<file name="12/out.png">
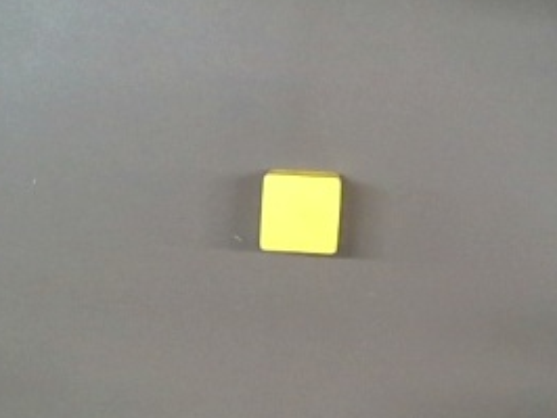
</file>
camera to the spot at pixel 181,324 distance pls 585 mm
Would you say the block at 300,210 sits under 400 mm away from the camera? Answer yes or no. no
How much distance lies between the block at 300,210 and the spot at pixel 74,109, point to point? 180 mm
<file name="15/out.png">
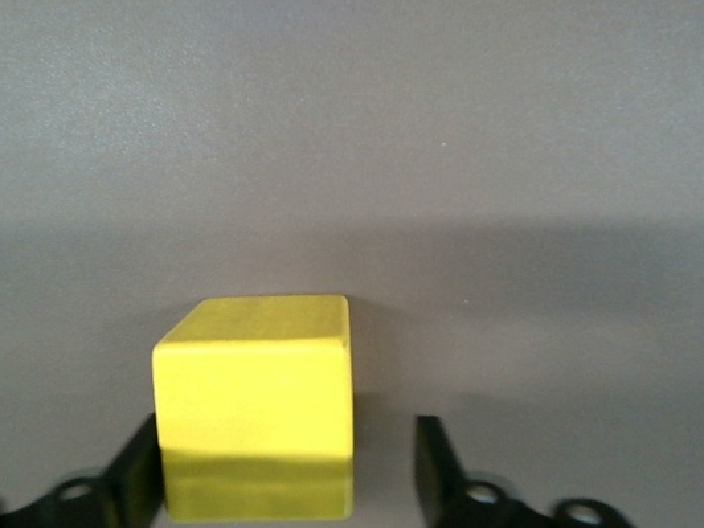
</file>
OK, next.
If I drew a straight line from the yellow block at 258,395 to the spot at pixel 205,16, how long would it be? 117 mm
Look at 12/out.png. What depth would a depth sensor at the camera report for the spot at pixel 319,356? 578 mm
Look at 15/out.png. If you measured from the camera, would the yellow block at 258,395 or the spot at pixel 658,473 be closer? the yellow block at 258,395
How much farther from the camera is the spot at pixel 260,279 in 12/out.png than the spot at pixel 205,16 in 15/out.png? 419 mm
